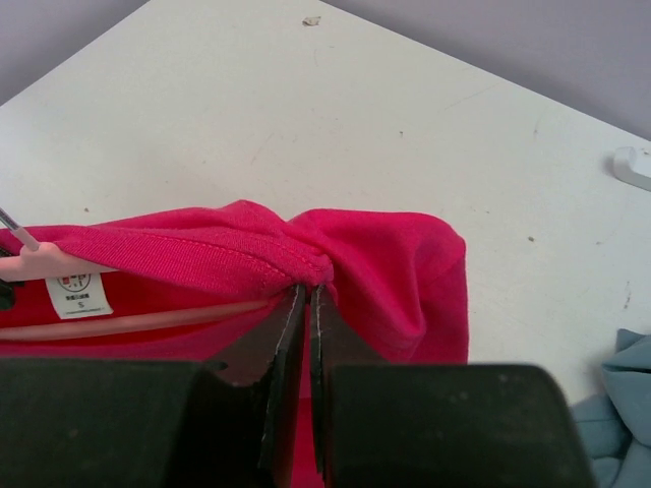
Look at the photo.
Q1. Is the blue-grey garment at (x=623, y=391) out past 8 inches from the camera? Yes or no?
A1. Yes

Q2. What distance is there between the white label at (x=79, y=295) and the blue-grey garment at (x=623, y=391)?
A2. Somewhere around 16.4 inches.

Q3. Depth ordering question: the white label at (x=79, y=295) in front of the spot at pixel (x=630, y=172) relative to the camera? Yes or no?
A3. Yes

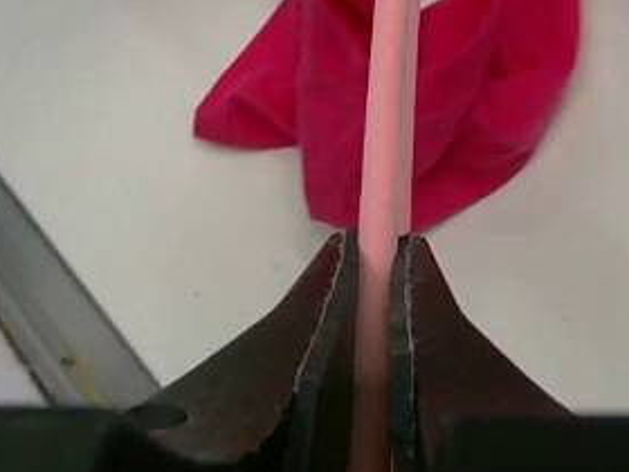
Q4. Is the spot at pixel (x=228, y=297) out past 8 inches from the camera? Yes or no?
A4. Yes

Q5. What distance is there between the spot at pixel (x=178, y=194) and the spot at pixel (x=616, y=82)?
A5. Somewhere around 8.1 inches.

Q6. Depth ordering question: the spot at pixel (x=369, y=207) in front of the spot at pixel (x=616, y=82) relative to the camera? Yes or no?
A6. Yes

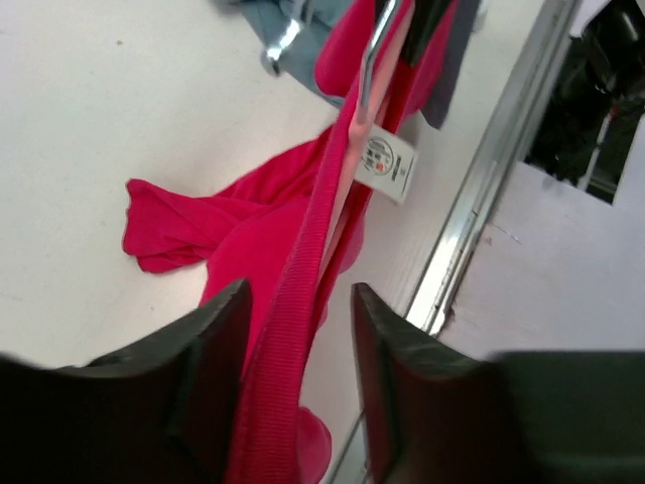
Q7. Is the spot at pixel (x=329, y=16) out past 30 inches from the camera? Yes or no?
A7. No

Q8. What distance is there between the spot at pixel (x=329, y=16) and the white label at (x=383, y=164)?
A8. Somewhere around 17.0 inches.

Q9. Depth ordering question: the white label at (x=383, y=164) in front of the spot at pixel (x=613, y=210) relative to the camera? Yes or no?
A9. Yes

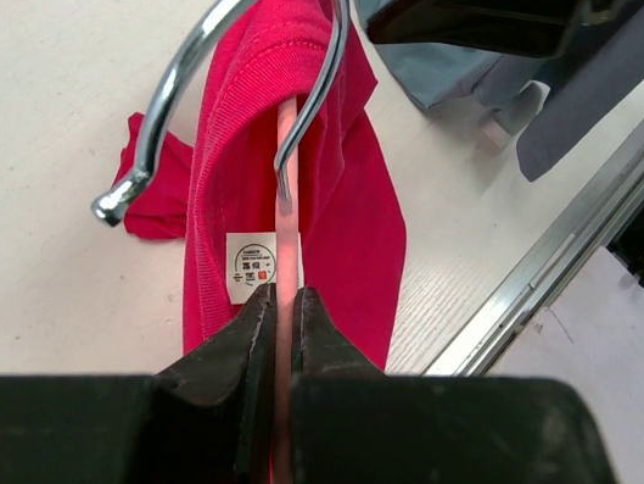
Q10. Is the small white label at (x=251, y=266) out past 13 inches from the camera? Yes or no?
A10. No

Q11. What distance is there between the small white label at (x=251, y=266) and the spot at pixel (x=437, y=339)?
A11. Somewhere around 12.7 inches.

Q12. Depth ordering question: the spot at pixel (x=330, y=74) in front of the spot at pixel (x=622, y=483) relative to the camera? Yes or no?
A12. Yes

